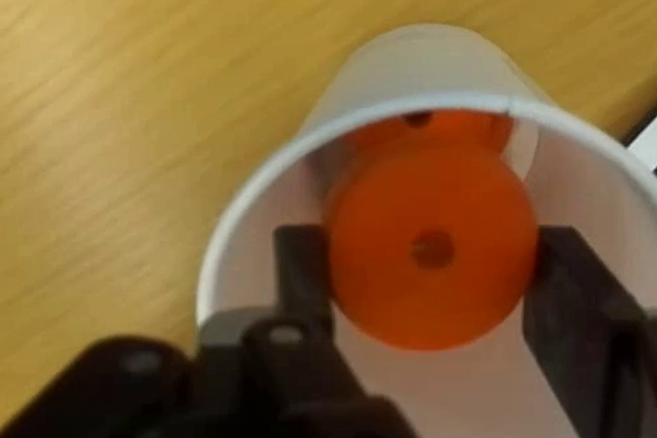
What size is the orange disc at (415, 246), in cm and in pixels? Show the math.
Physical size ≈ 3.4 cm
Edges: (329, 246), (534, 246)
Apparent size = 534 − 329 = 205 px
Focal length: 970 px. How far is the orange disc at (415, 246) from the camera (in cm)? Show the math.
Depth = focal length × physical size ÷ apparent size = 970 × 3.4 ÷ 205 = 16.1 cm
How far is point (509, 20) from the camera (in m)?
0.257
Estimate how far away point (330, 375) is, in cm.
11.6
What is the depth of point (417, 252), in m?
0.164
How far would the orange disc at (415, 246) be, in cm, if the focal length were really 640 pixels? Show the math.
Depth = focal length × physical size ÷ apparent size = 640 × 3.4 ÷ 205 = 10.6 cm
